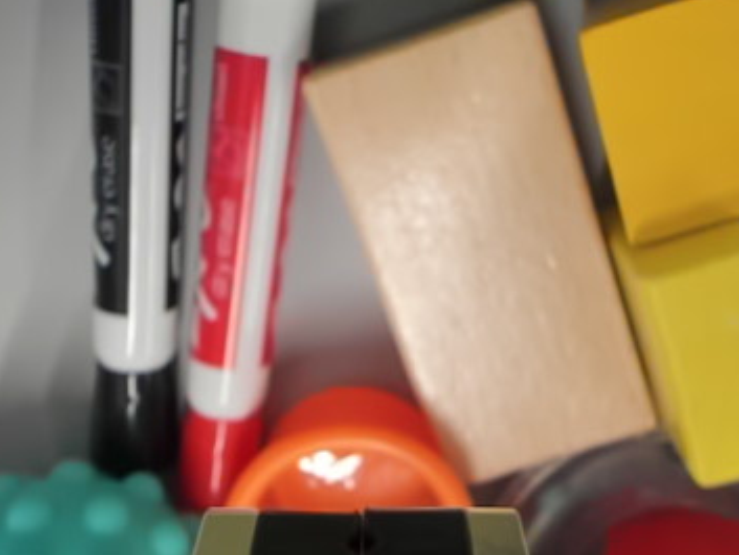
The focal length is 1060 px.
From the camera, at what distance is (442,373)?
0.212 m

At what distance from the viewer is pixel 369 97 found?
195 mm

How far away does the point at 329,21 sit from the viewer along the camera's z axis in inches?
8.22

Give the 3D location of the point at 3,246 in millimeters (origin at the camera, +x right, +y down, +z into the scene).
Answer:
(-77, -7, 226)

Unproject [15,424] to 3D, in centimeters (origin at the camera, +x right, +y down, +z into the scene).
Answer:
(-7.9, 3.3, 24.0)

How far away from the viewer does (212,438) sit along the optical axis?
8.78 inches

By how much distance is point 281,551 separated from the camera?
10.6 cm

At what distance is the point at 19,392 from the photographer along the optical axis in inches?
9.34

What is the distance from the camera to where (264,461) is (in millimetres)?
207

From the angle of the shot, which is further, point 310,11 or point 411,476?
point 411,476

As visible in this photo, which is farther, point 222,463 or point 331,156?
point 222,463

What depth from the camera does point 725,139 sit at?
182 millimetres

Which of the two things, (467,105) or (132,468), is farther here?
(132,468)

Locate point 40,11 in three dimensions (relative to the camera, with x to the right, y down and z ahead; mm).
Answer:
(-64, -52, 209)

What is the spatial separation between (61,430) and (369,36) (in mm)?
111

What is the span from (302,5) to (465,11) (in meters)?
0.033

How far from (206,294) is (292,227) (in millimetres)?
23

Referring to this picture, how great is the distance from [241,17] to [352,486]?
0.106m

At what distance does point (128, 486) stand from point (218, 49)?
0.088 metres

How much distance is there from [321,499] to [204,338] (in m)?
0.050

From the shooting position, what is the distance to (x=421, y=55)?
19.2cm
